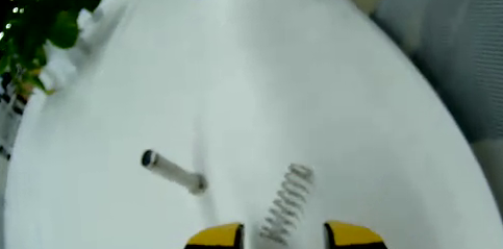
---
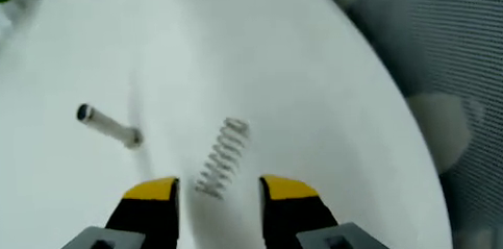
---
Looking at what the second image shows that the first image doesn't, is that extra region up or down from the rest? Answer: down
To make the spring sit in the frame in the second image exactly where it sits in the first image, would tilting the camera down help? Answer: no
